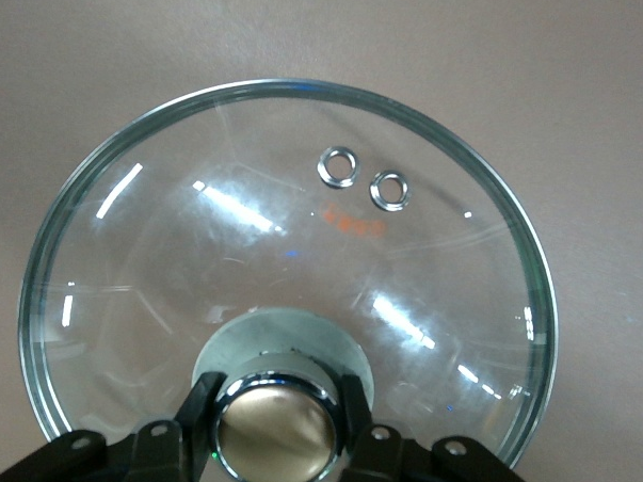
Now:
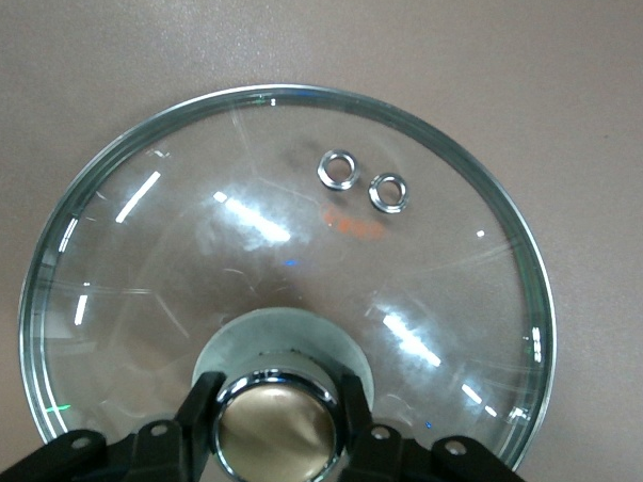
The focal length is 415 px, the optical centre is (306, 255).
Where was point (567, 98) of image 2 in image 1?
[524, 97]
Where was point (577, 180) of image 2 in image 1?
[536, 158]
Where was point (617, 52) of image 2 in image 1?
[560, 60]
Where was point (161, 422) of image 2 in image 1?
on the gripper
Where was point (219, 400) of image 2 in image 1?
moved
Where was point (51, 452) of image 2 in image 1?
on the gripper
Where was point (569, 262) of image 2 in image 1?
[535, 221]
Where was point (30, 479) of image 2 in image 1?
on the gripper
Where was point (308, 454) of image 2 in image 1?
moved
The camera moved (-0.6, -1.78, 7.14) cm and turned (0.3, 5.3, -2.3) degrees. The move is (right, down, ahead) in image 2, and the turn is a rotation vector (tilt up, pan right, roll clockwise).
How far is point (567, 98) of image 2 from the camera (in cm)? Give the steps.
Same point in image 1: (524, 97)
Lens distortion: small
Without the rotation = (524, 97) rotated by (-0.3, -5.3, 2.3) degrees = (483, 114)
Shift in x = 483 - 567 = -84 px
Pixels from centre = 483 - 306 = 177 px
Depth = (focal length * move right - pixels from centre * move ahead) / shift = (415 * (-0.6) - 177 * 7.14) / (-84) = (-249 - 1263.78) / (-84) = -1512.78 / (-84) = 18.0 cm
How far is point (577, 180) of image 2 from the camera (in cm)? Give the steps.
Same point in image 1: (536, 158)
Lens distortion: small
Without the rotation = (536, 158) rotated by (-0.3, -5.3, 2.3) degrees = (491, 173)
Shift in x = 491 - 577 = -86 px
Pixels from centre = 491 - 306 = 185 px
Depth = (focal length * move right - pixels from centre * move ahead) / shift = (415 * (-0.6) - 185 * 7.14) / (-86) = (-249 - 1320.9) / (-86) = -1569.9 / (-86) = 18.3 cm
